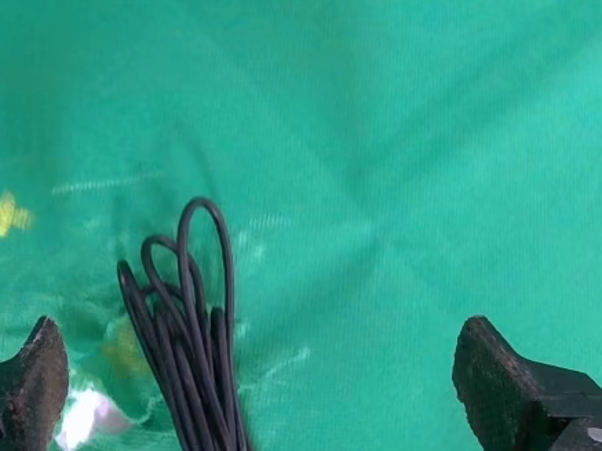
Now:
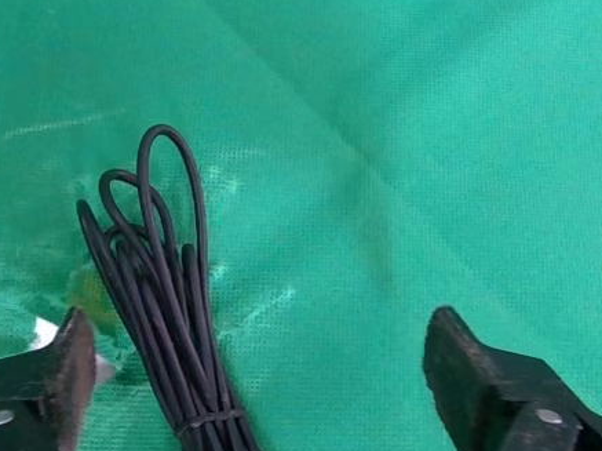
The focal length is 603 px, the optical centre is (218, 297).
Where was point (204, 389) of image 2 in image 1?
[226, 442]
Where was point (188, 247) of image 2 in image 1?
[216, 308]
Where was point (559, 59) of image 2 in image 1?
[563, 146]
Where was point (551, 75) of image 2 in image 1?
[555, 160]
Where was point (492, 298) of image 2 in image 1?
hidden
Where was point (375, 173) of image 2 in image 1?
[389, 244]
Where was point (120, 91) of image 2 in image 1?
[159, 155]
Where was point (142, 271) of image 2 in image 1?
[175, 330]
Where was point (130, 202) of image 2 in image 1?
[166, 263]
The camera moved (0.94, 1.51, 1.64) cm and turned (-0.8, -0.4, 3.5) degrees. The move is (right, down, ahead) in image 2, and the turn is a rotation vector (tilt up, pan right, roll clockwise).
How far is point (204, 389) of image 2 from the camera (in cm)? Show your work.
Match in image 1: (226, 442)
Lens distortion: small
Without the rotation = (226, 442) rotated by (0.8, 0.4, -3.5) degrees = (239, 432)
Shift in y = 432 - 389 = 43 px
Pixels from centre = 432 - 297 = 135 px
Depth = (focal length × move down - pixels from centre × move ahead) / shift = (603 × 1.51 - 135 × 1.64) / 43 = (910.53 - 221.4) / 43 = 689.13 / 43 = 16.0 cm
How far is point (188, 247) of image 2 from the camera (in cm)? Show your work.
Match in image 1: (216, 308)
Lens distortion: small
Without the rotation = (216, 308) rotated by (0.8, 0.4, -3.5) degrees = (221, 300)
Shift in y = 300 - 247 = 53 px
Pixels from centre = 300 - 297 = 3 px
Depth = (focal length × move down - pixels from centre × move ahead) / shift = (603 × 1.51 - 3 × 1.64) / 53 = (910.53 - 4.92) / 53 = 905.61 / 53 = 17.1 cm
